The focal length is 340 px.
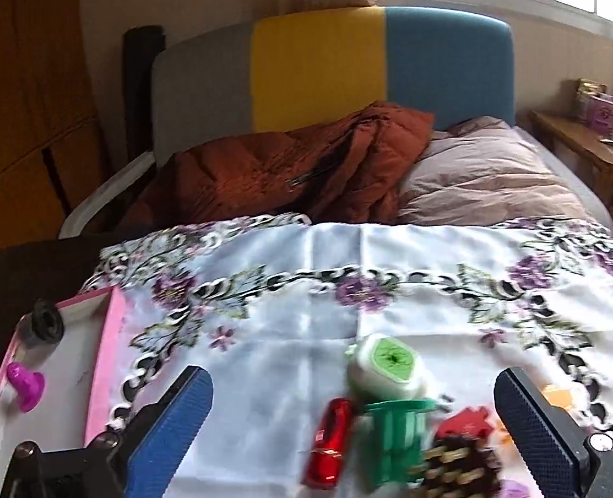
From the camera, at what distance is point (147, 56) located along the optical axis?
0.994 meters

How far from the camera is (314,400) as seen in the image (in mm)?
261

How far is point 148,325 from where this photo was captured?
35.2 cm

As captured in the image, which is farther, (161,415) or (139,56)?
(139,56)

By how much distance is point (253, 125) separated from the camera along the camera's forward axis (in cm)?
93.3

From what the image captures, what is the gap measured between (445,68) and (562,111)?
0.632 metres

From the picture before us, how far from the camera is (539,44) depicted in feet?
2.822

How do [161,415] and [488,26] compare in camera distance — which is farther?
[488,26]

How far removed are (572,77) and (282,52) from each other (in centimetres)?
108.2

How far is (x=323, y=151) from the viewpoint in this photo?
0.704 metres

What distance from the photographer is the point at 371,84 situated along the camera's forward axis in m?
0.826

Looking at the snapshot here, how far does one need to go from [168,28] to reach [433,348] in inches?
55.02

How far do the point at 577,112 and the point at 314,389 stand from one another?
1372 mm

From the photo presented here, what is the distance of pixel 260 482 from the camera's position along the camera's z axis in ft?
0.672

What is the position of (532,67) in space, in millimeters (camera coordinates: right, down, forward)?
(800, -698, 913)

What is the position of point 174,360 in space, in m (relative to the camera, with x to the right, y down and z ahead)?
(-0.133, 0.106, 0.305)

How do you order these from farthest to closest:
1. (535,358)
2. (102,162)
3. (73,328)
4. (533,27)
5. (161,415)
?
(102,162)
(533,27)
(73,328)
(535,358)
(161,415)
